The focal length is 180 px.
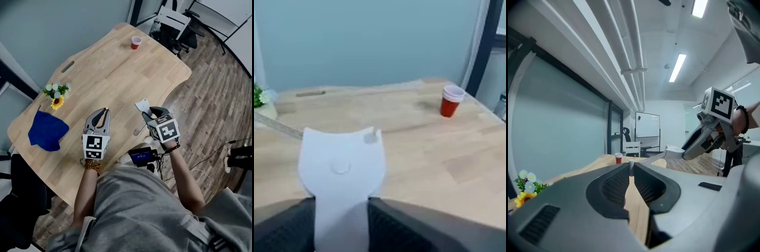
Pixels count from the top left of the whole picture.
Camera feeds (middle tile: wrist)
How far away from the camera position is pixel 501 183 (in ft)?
1.527

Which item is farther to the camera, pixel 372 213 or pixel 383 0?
pixel 383 0

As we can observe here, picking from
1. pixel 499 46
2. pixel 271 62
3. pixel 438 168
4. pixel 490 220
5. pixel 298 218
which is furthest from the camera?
pixel 499 46

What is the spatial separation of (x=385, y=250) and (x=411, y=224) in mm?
29

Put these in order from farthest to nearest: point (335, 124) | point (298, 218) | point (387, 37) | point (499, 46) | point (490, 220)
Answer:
point (499, 46) > point (387, 37) > point (335, 124) > point (490, 220) > point (298, 218)

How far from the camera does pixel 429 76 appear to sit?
54.68 inches

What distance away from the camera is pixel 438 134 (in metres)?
0.595

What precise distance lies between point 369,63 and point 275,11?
62.9cm

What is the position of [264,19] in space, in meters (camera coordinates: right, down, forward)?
(-0.578, -0.553, 0.735)

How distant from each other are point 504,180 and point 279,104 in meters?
0.763

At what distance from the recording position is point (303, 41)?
0.894 m

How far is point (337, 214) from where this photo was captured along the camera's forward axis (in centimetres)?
10.7

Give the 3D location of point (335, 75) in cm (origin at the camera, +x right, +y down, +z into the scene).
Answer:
(-27.1, -31.5, 110.1)

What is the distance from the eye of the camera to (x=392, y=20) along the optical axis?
100.8 centimetres

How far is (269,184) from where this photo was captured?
1.226 feet

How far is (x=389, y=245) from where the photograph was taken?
3.66 inches

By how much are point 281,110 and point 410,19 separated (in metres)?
0.931

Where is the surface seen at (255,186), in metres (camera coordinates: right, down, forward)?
(-0.282, 0.149, 0.363)

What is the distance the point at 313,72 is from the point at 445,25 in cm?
93.9

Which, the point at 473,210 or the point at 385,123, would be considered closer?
the point at 473,210

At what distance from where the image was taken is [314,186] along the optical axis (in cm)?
11.1

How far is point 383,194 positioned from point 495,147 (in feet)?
1.341

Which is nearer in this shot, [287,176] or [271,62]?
[287,176]
